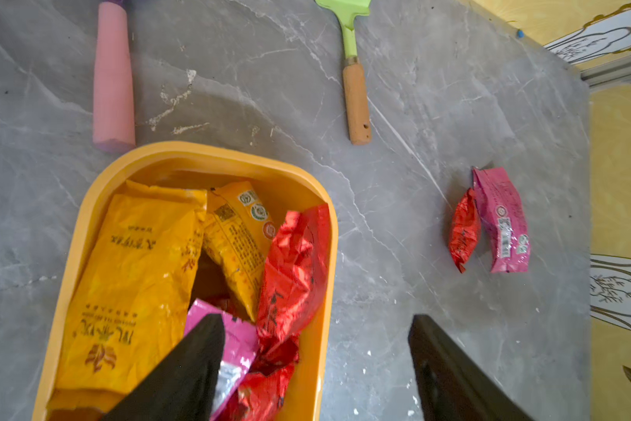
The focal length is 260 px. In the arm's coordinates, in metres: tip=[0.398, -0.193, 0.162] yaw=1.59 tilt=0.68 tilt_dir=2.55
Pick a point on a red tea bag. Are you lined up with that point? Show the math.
Red tea bag: pixel (464, 234)
Going straight down, the gripper lands at: (253, 267)
Offset right in the image ≈ 0.261 m
Offset up in the image ≈ 0.006 m
Image right, in the arm's axes = (cos(yaw), sin(yaw)) = (cos(1.59), sin(1.59)) = (-0.019, 1.000)
Image up, in the arm's axes = (-sin(yaw), cos(yaw)) = (-1.000, -0.019)
Move = offset right · image right + offset up · image up = 0.261 · (-0.019, 1.000) + 0.006 · (-1.000, -0.019) = (-0.011, 0.261) m
New position = tip + move = (0.398, -0.193) + (-0.011, 0.261) = (0.387, 0.068) m
Length of the move = √((-0.011)² + 0.261²) = 0.261 m
Lined up (within 0.02 m)? 0.261 ≥ 0.02, so no
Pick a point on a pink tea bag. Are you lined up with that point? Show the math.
Pink tea bag: pixel (503, 217)
Going straight down, the gripper lands at: (253, 267)
Offset right in the image ≈ 0.335 m
Offset up in the image ≈ 0.022 m
Image right, in the arm's axes = (cos(yaw), sin(yaw)) = (cos(1.59), sin(1.59)) = (-0.019, 1.000)
Image up, in the arm's axes = (-sin(yaw), cos(yaw)) = (-1.000, -0.019)
Move = offset right · image right + offset up · image up = 0.335 · (-0.019, 1.000) + 0.022 · (-1.000, -0.019) = (-0.028, 0.335) m
New position = tip + move = (0.398, -0.193) + (-0.028, 0.335) = (0.370, 0.142) m
Length of the move = √((-0.028)² + 0.335²) = 0.336 m
Lined up (within 0.02 m)? 0.336 ≥ 0.02, so no
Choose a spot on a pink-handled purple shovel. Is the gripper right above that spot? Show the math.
Pink-handled purple shovel: pixel (112, 78)
Going straight down, the gripper lands at: (253, 267)
Offset right in the image ≈ -0.097 m
Offset up in the image ≈ 0.128 m
Image right, in the arm's axes = (cos(yaw), sin(yaw)) = (cos(1.59), sin(1.59)) = (-0.019, 1.000)
Image up, in the arm's axes = (-sin(yaw), cos(yaw)) = (-1.000, -0.019)
Move = offset right · image right + offset up · image up = -0.097 · (-0.019, 1.000) + 0.128 · (-1.000, -0.019) = (-0.126, -0.099) m
New position = tip + move = (0.398, -0.193) + (-0.126, -0.099) = (0.272, -0.292) m
Length of the move = √((-0.126)² + (-0.099)²) = 0.160 m
Lined up (within 0.02 m)? 0.160 ≥ 0.02, so no
